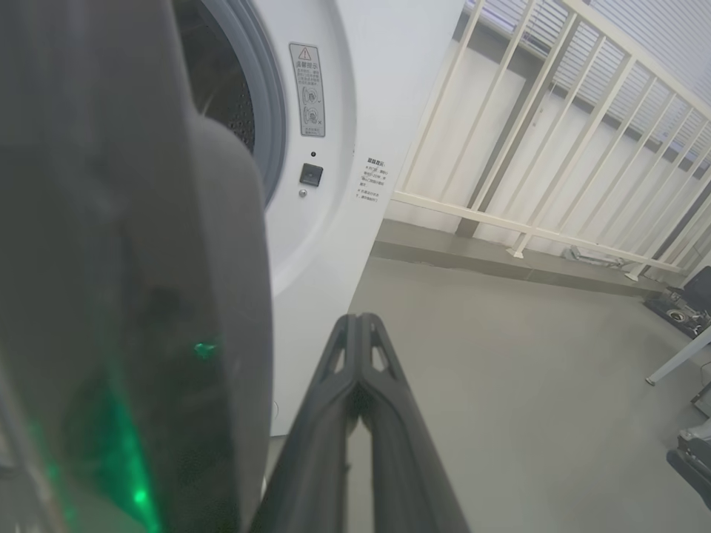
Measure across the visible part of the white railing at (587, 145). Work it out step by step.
Physical size ≈ 78.9 cm
Edges: (545, 238), (636, 42)
Size in the image = sqrt((636 - 545)^2 + (238 - 42)^2) = 216 px
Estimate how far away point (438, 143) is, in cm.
132.0
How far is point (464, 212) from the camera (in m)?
1.43
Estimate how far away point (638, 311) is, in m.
1.74
